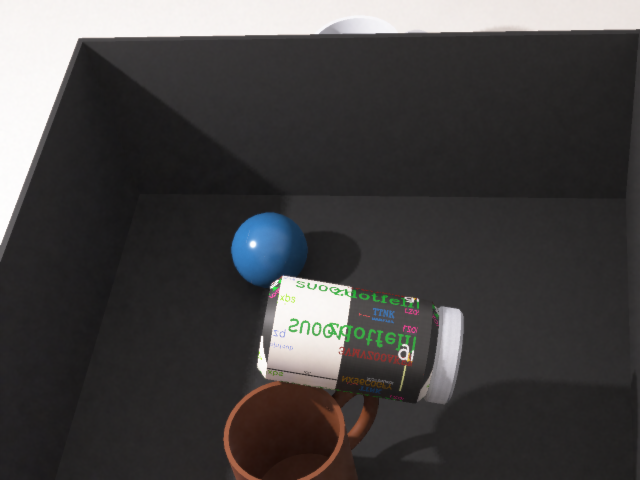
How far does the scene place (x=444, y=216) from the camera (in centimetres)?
95.7

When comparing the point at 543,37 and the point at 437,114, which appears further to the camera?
the point at 437,114

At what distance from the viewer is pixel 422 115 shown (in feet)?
2.962

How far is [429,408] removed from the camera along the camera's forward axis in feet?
2.787

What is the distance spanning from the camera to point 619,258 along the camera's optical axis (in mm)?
908

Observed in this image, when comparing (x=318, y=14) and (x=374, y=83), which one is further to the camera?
(x=318, y=14)

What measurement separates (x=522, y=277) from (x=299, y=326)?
0.245m

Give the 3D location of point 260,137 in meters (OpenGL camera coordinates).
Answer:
(-0.046, 0.079, -0.945)

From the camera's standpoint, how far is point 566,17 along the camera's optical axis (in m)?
1.087

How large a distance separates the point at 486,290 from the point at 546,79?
0.161 metres

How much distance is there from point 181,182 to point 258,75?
0.477ft

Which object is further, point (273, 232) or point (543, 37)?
point (273, 232)

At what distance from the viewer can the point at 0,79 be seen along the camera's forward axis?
1.140m

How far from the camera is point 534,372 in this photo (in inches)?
33.71

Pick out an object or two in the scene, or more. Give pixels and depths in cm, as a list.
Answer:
- ball [269,249]: 89.4 cm

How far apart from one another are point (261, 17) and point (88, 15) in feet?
0.566

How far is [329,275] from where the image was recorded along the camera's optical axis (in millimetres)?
936

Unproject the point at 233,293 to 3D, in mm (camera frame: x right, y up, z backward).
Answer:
(-66, -41, -937)
